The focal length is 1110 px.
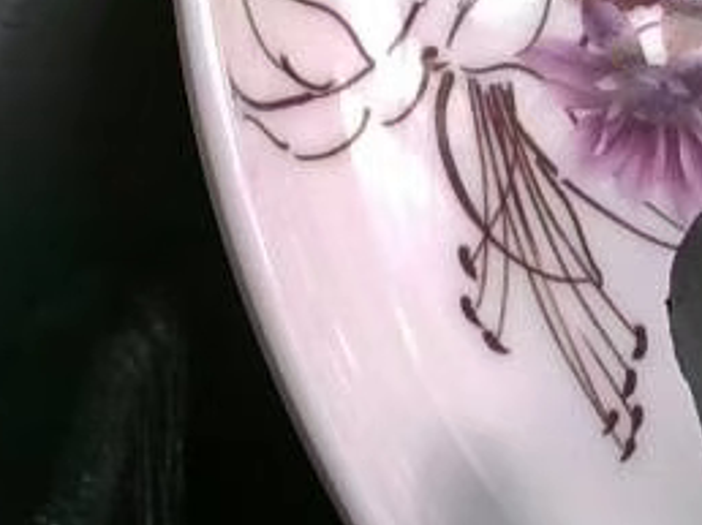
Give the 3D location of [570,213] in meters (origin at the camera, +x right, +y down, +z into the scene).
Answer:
(0.026, -0.006, 0.130)

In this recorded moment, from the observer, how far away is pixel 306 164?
4.28 inches

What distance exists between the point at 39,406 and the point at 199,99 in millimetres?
29

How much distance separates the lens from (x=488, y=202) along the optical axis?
0.125m

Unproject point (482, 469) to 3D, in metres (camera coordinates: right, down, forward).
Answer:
(0.014, 0.021, 0.115)

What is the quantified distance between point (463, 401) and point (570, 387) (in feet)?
0.047

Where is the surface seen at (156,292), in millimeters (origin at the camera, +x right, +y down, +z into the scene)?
(-16, 2, 93)

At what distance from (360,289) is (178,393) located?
0.025m

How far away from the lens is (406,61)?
0.122 meters

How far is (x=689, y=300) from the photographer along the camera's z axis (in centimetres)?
10.5

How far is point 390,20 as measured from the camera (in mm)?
121

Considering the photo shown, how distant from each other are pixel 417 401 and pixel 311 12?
41mm

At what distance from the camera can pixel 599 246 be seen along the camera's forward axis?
0.428 ft

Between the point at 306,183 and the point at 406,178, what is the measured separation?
0.048ft

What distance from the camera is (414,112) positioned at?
12.1 centimetres

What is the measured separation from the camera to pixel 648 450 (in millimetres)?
125

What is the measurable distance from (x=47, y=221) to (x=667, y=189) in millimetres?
74

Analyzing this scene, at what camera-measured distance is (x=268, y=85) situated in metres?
0.107

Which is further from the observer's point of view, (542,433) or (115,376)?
(542,433)
